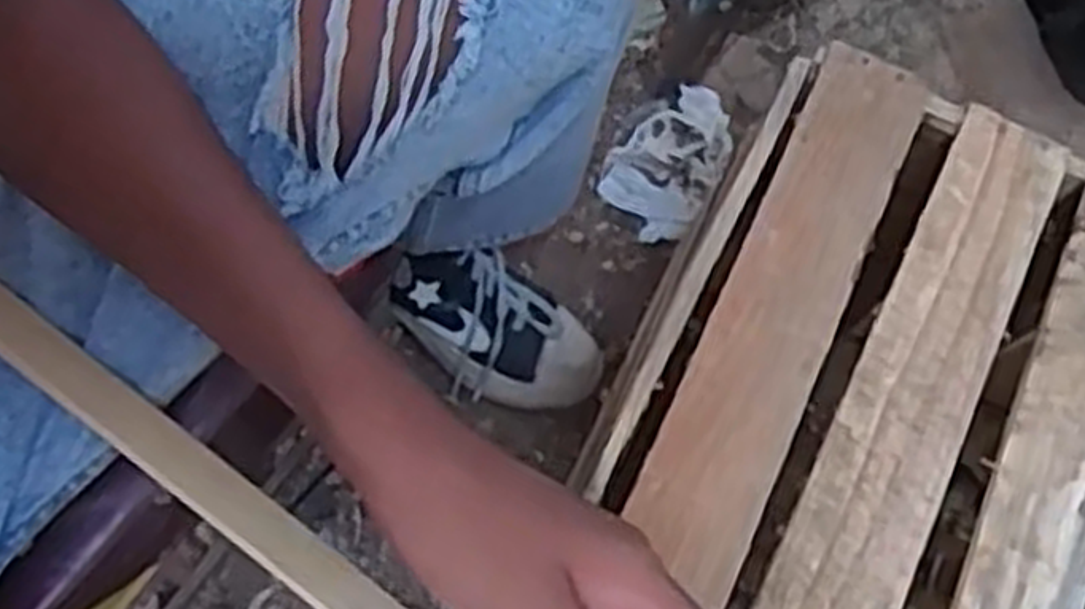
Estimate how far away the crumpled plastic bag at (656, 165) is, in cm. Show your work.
Edges: (603, 204), (718, 95)
Real size ≈ 13.0 cm
Size in the image = √((718 - 603)² + (204 - 95)²) = 158 px
Focal length ≈ 1210 px
Distance = focal length × real size / size in the image = 1210 × 13.0 / 158 = 99.6 cm
